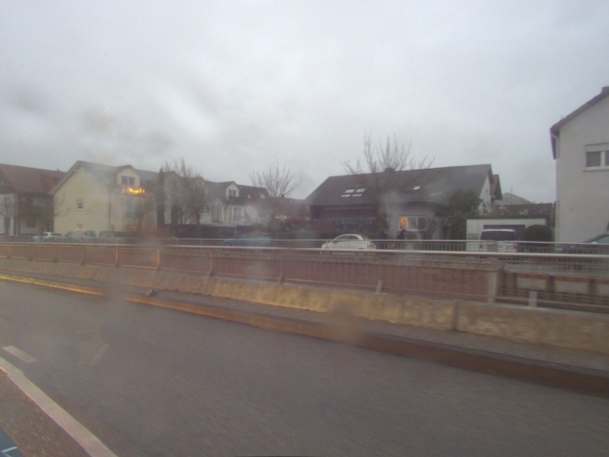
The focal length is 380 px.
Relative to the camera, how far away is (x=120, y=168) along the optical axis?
4351 centimetres

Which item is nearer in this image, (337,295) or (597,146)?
(337,295)

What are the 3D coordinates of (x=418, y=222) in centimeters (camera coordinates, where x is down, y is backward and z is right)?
(-48, -3336, 976)

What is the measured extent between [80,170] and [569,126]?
45.5 metres

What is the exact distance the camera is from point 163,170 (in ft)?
130

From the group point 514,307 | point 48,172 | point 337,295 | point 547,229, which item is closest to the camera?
point 514,307

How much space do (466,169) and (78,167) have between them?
4211 centimetres

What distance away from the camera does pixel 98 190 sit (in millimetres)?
41168

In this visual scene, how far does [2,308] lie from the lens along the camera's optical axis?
24.1ft

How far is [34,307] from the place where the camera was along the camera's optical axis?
735 cm

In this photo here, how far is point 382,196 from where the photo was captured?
16.8 metres

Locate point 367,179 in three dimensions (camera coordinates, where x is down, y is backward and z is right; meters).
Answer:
(-1.95, -15.75, 2.59)

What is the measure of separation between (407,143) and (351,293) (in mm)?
7125

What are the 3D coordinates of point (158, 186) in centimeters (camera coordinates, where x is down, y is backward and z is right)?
(-443, -3976, -1560)

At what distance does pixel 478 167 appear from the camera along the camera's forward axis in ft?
122

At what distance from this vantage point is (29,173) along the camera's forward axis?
52.7 meters

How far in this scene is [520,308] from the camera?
1218cm

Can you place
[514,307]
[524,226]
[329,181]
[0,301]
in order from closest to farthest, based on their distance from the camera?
[0,301] < [514,307] < [524,226] < [329,181]

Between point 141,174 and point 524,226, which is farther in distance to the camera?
point 141,174

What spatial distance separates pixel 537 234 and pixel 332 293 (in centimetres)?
1542

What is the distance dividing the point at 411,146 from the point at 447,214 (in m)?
14.1

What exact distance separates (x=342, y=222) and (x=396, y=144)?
74.7ft

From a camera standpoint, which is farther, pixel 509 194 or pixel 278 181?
pixel 509 194
